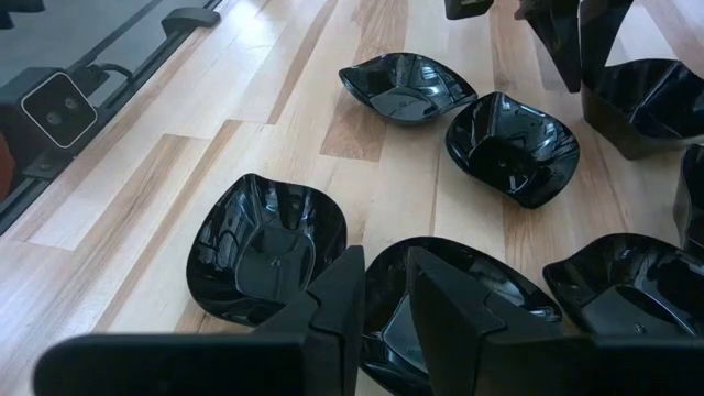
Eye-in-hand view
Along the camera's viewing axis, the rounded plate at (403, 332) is 176mm out.
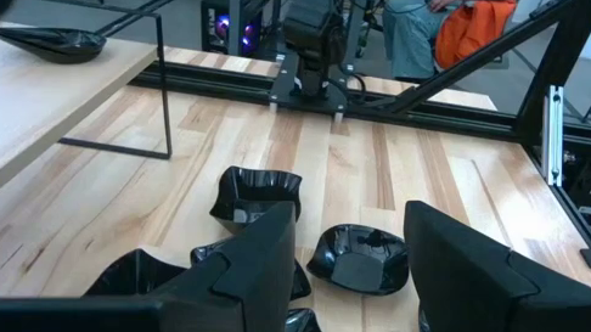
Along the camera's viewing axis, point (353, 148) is 565mm out.
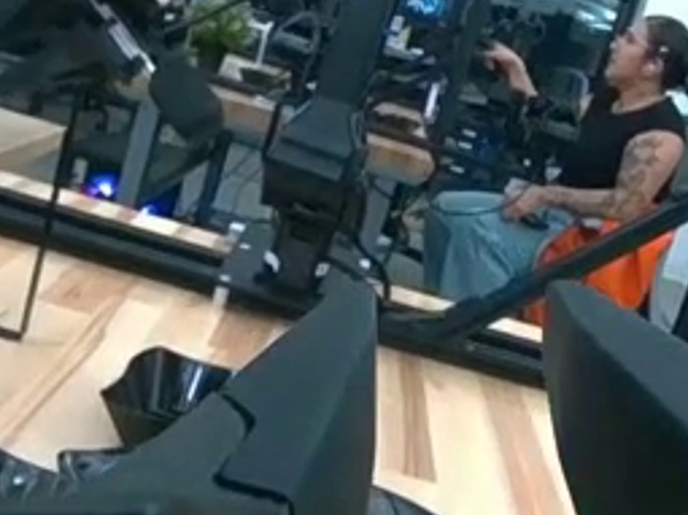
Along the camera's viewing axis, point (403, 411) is 674mm out.
